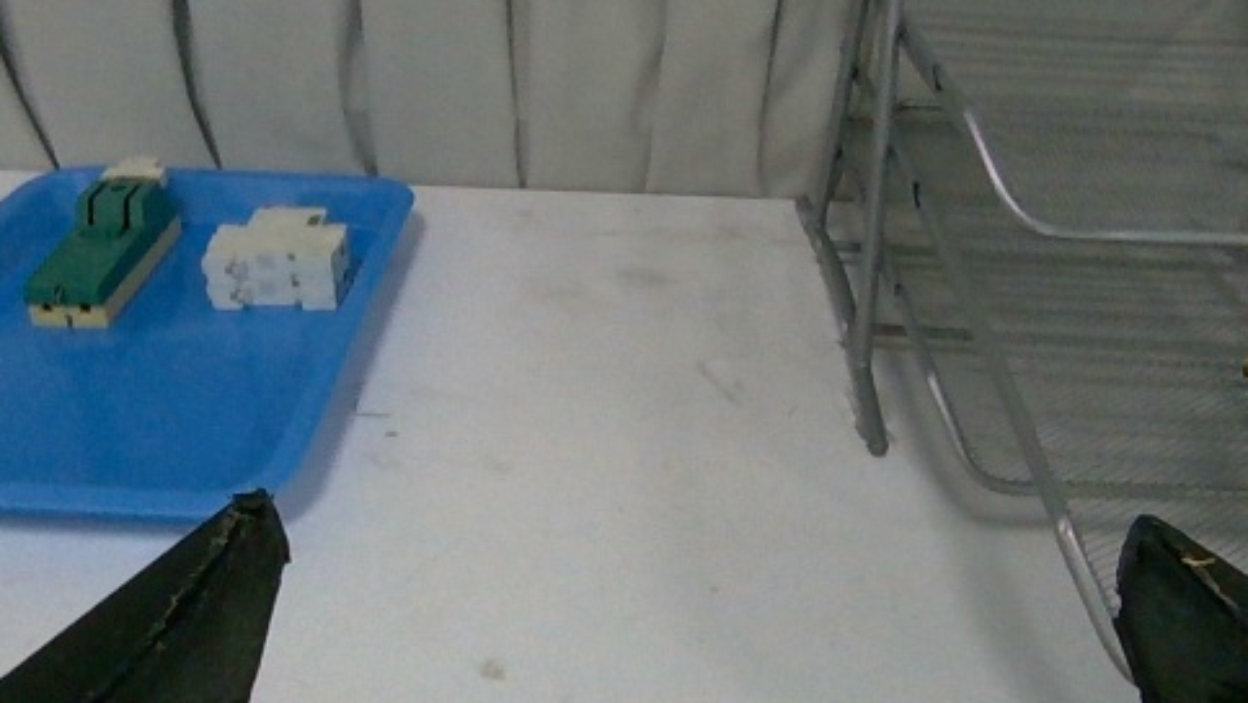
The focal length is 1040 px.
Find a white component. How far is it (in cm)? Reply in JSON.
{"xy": [285, 259], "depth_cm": 59.5}
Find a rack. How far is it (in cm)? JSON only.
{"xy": [1019, 215], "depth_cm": 38.8}
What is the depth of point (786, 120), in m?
0.711
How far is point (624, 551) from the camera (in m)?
0.454
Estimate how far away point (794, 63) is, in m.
0.686
